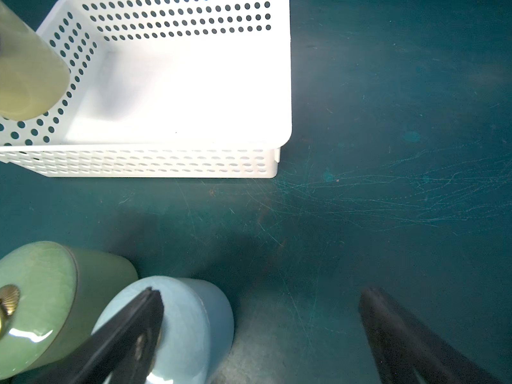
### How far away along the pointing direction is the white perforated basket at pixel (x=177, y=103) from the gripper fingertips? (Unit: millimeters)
286

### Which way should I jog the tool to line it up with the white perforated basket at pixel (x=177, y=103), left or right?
left

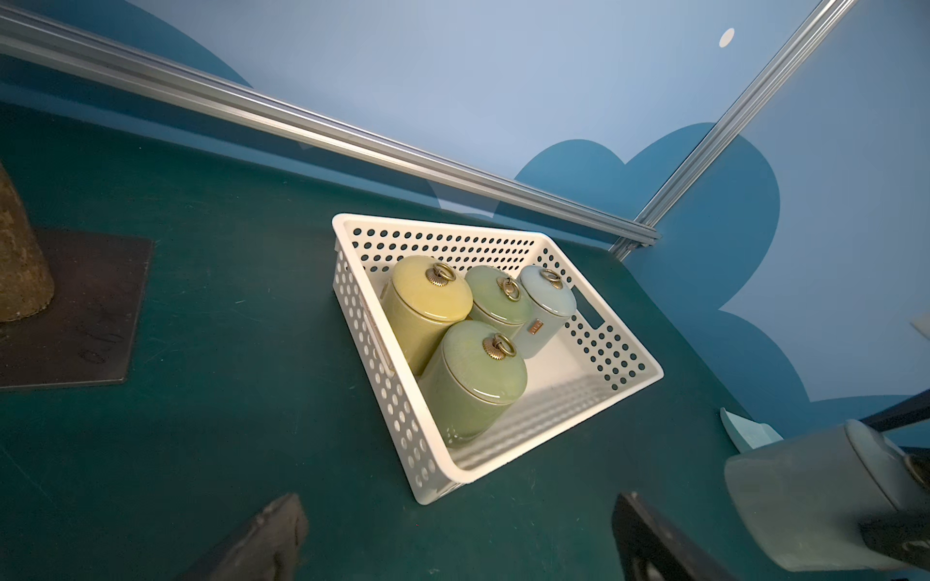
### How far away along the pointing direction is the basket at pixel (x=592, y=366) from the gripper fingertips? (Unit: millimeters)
313

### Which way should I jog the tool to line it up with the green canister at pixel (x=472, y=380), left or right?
right

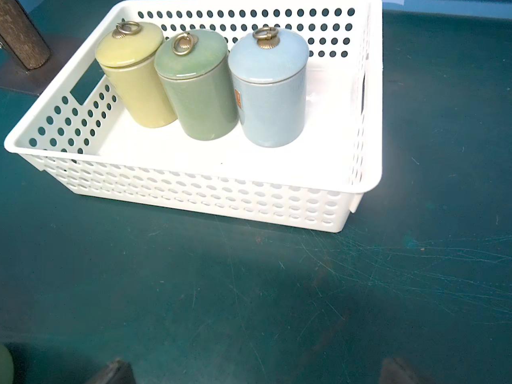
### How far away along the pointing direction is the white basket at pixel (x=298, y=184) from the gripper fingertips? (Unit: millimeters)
142

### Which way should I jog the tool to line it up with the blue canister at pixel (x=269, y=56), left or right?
right

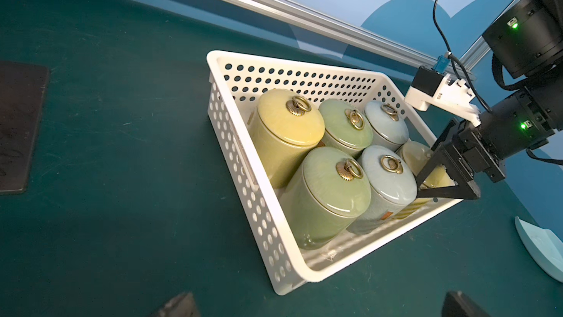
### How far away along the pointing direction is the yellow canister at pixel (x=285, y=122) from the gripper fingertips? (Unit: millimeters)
180

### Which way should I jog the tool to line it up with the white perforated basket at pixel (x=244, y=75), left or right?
left

